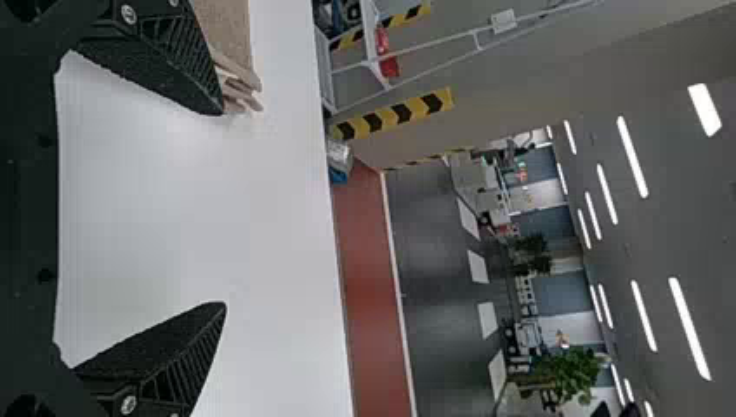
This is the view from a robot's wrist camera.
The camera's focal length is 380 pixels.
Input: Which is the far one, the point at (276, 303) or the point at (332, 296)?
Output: The point at (332, 296).
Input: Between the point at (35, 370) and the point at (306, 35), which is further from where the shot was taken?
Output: The point at (306, 35).
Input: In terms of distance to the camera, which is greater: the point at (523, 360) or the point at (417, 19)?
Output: The point at (523, 360).
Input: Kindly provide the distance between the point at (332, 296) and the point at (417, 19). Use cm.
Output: 228cm.
